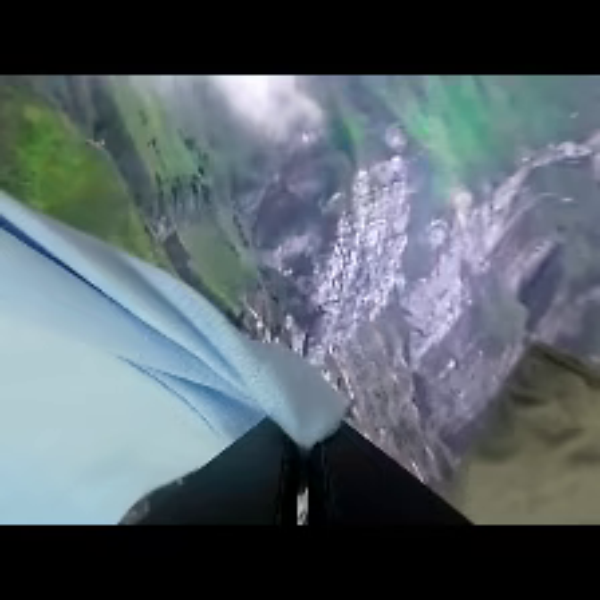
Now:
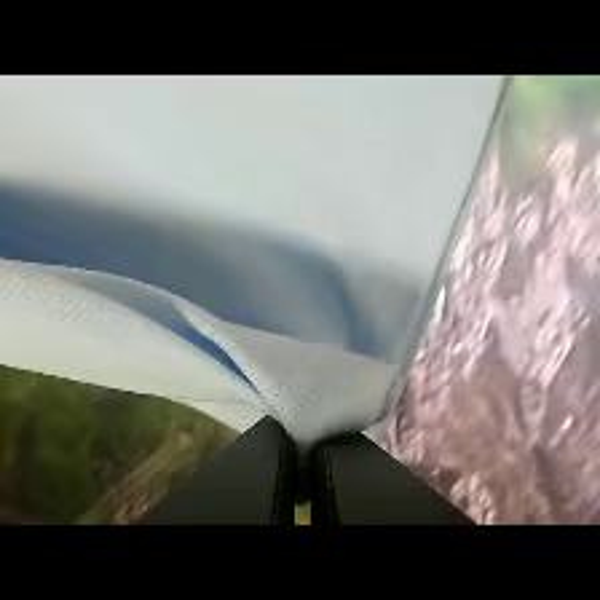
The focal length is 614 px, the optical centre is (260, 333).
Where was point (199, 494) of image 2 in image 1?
on the gripper
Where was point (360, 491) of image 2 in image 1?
on the gripper
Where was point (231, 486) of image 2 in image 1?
on the gripper
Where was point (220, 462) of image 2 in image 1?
on the gripper
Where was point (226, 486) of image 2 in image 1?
on the gripper
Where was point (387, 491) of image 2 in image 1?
on the gripper
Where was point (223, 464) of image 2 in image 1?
on the gripper
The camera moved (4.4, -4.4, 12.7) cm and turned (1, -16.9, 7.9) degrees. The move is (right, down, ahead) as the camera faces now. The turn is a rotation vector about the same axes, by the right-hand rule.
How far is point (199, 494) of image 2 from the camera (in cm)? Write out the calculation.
In image 1: it moves with the camera, so can't triangulate
Depth ≈ 11.1 cm
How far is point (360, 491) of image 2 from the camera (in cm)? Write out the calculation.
In image 1: it moves with the camera, so can't triangulate
Depth ≈ 11.1 cm
